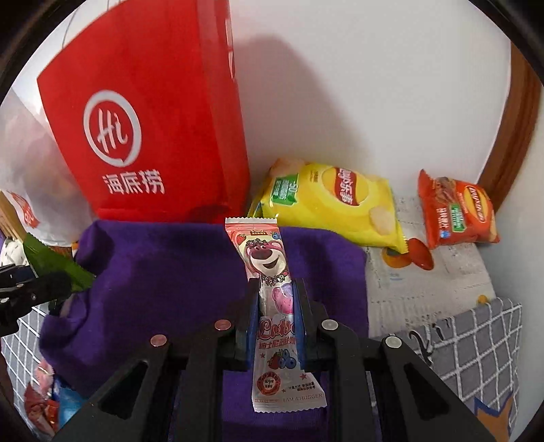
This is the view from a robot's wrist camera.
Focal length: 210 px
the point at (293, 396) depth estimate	8 cm.
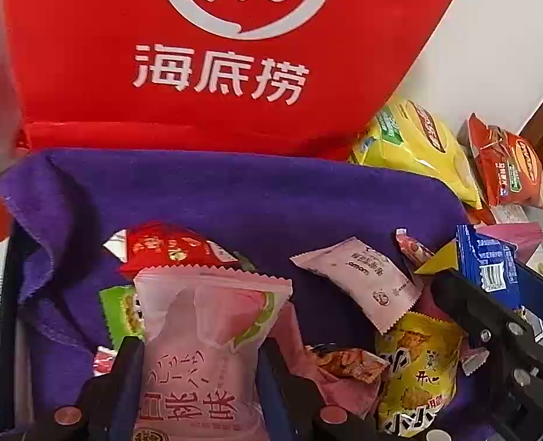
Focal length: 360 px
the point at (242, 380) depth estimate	10 cm.
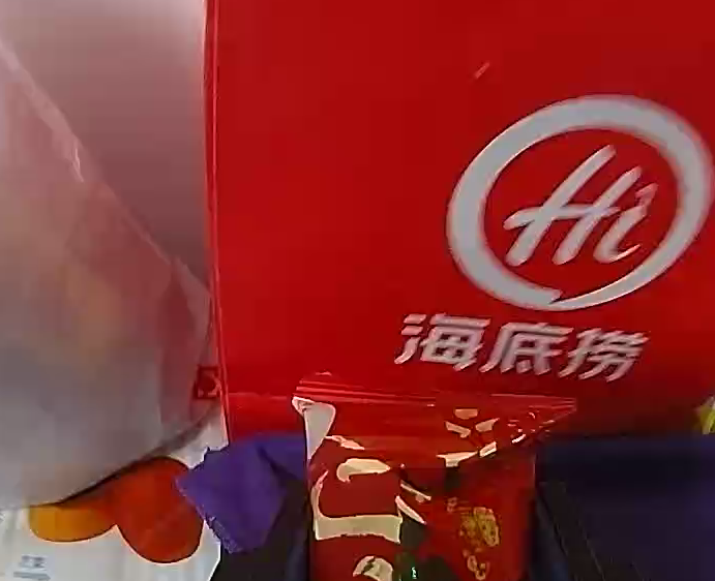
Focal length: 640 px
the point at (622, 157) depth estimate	17 cm.
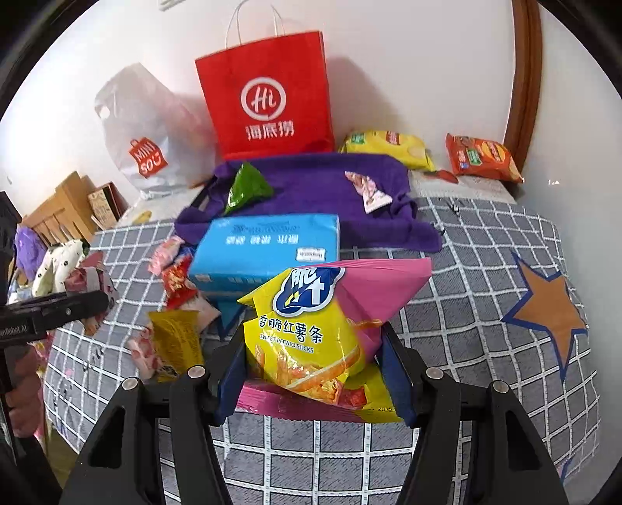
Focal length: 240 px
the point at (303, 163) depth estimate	42 cm.
